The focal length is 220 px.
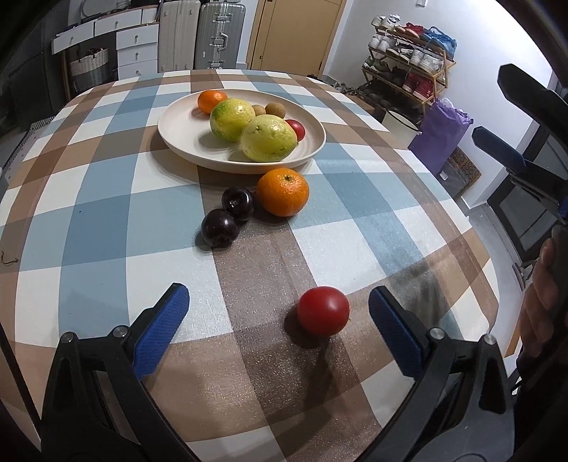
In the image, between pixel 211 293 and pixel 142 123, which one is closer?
pixel 211 293

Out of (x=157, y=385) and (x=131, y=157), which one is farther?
(x=131, y=157)

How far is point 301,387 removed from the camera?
121 millimetres

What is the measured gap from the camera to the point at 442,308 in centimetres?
18.3

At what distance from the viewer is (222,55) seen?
1461 millimetres

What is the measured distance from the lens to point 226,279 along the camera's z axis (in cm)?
16.3

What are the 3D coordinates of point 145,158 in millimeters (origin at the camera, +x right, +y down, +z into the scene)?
(-162, -79, 225)

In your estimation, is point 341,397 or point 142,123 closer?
point 341,397

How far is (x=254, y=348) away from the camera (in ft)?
0.440

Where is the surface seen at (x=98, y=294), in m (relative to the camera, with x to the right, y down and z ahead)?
(-0.143, 0.057, 0.123)

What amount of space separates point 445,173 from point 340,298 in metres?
1.773

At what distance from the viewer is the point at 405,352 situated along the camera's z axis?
0.215 feet

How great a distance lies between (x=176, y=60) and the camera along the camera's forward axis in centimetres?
138.0

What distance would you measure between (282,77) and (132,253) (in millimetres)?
616

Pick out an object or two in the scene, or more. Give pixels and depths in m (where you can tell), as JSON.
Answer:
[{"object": "red tomato", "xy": [323, 316], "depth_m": 0.130}, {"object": "shoe rack", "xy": [409, 60], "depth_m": 1.076}, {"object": "round table", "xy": [88, 220]}, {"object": "beige plate", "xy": [184, 140], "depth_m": 0.252}]

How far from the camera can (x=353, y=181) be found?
27.9 centimetres

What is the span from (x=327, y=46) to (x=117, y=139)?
10.461 feet

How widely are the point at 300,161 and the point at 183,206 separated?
0.426 feet
